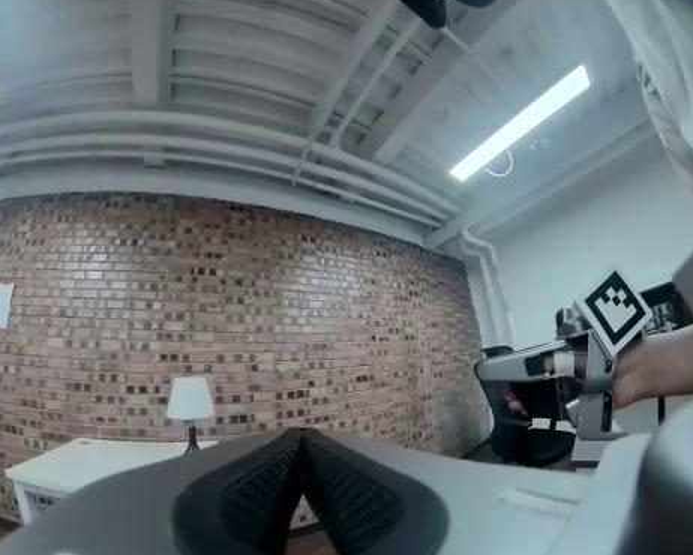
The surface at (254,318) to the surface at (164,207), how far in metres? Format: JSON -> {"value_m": 1.02}
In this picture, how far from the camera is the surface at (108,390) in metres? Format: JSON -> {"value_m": 0.67}
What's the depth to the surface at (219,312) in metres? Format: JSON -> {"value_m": 1.19}
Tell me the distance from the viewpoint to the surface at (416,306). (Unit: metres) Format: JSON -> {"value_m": 2.19}
